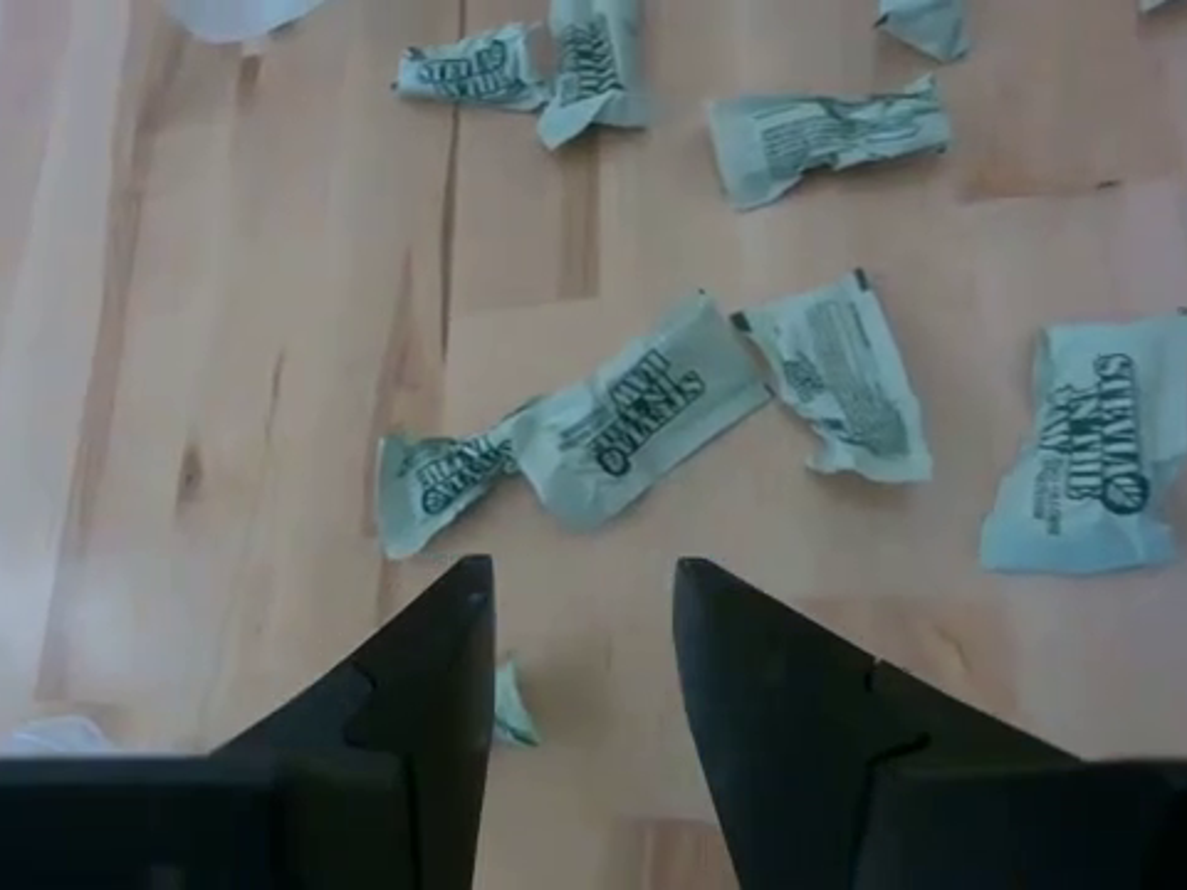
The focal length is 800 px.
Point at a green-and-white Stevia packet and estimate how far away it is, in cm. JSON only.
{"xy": [1076, 522], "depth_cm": 15.8}
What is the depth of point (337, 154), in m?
0.26
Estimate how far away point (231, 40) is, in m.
0.28
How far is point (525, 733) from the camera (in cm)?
18.0
